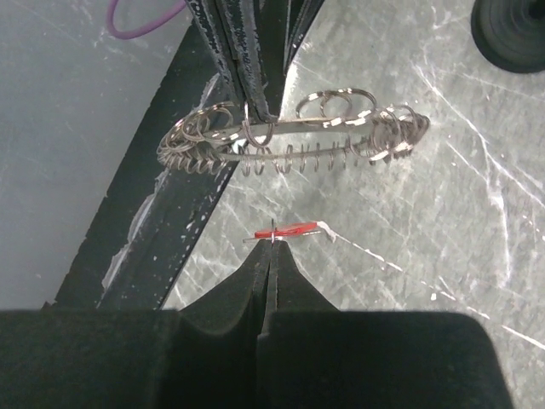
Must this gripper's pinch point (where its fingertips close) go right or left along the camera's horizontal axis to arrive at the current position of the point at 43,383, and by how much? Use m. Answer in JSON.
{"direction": "left", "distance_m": 0.018}

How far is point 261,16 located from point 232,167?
12.24 inches

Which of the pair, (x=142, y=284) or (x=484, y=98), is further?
(x=142, y=284)

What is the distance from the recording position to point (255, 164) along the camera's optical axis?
41.2cm

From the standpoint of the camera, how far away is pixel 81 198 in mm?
437

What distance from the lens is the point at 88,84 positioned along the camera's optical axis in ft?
1.422

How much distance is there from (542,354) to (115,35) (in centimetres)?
58.3

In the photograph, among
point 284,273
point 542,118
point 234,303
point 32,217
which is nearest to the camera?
point 234,303

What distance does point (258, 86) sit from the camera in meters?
0.119

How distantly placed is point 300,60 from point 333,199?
158mm

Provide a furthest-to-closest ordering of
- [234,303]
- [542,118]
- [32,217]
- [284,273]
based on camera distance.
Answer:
1. [32,217]
2. [542,118]
3. [284,273]
4. [234,303]

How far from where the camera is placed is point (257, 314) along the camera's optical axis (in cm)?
7.7

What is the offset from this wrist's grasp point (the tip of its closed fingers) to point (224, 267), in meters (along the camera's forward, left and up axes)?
(0.270, 0.054, -0.053)

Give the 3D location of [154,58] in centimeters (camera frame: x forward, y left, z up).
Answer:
(42.1, 13.3, 16.5)

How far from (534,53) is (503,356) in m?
0.313

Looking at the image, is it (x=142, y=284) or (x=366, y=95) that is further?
(x=142, y=284)

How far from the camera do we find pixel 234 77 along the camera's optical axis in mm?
120

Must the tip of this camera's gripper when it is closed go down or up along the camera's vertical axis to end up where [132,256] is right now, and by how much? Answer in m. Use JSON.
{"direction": "down", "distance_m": 0.041}

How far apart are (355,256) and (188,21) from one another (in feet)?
1.051

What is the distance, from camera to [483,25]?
14.29 inches

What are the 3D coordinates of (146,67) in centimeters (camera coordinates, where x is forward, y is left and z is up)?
(42.3, 14.2, 15.5)

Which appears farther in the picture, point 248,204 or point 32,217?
point 32,217

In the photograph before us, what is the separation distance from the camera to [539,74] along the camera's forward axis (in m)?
0.368

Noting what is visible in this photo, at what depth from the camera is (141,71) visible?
42.4 centimetres

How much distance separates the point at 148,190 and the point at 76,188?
0.295 ft

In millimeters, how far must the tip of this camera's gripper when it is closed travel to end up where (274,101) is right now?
57

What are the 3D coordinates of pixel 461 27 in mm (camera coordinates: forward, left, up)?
(378, -199, 186)
